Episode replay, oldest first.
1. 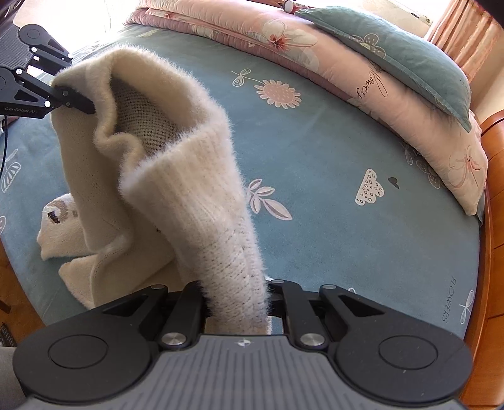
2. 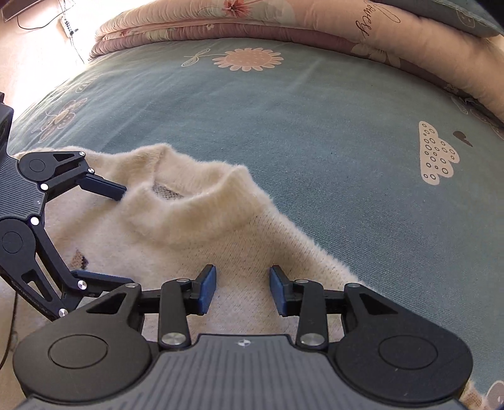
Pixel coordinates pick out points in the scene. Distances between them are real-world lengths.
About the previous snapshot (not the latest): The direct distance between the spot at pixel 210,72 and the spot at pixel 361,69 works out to 0.486 metres.
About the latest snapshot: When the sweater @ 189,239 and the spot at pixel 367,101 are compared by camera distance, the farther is the spot at pixel 367,101.
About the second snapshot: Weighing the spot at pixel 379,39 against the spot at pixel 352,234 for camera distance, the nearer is the spot at pixel 352,234.
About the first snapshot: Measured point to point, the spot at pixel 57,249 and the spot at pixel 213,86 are 0.594 metres apart.
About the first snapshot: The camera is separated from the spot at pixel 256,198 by 0.473 metres.
